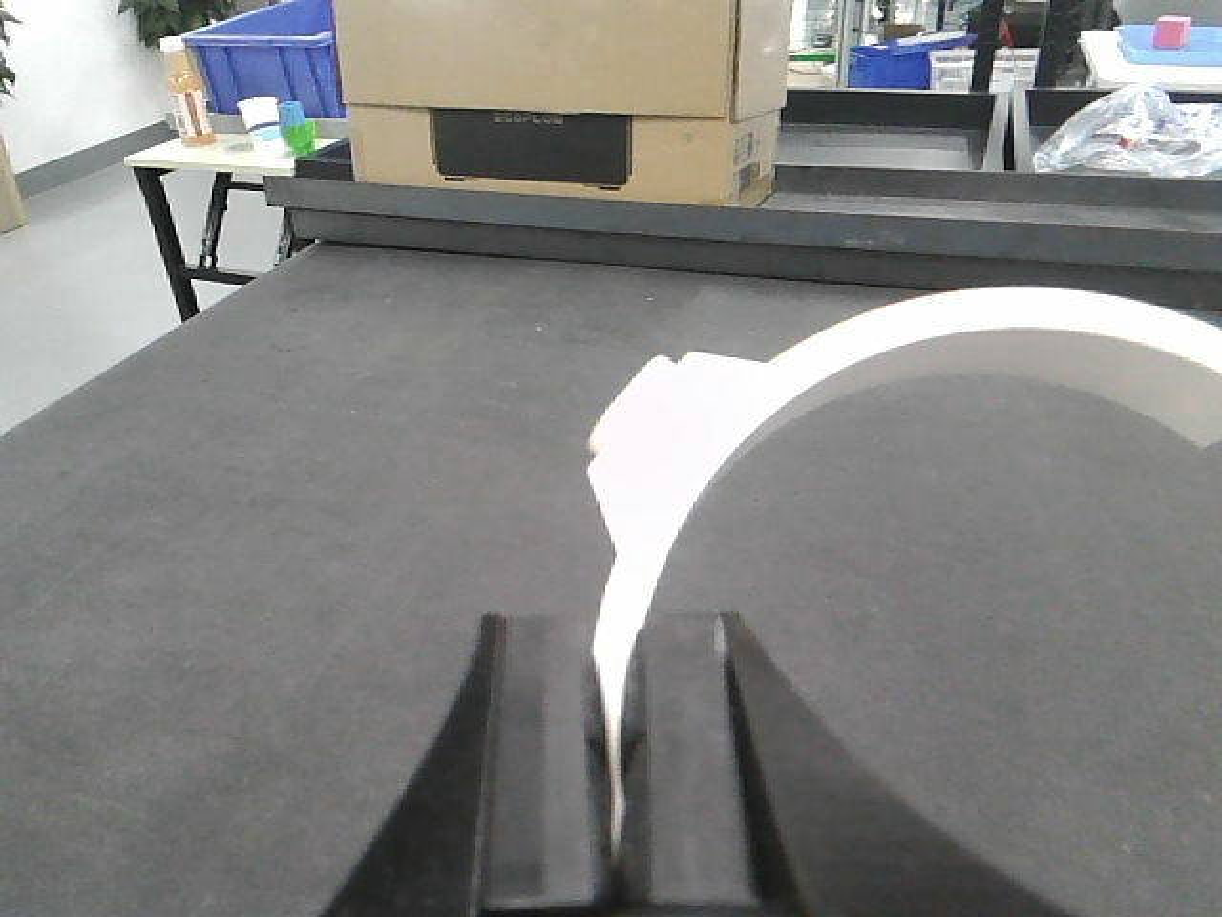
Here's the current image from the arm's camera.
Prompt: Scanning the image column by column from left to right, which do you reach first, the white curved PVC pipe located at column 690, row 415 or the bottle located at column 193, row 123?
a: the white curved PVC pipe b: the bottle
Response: b

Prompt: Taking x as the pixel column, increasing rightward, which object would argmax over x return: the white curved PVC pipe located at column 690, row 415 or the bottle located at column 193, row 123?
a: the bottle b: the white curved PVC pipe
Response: b

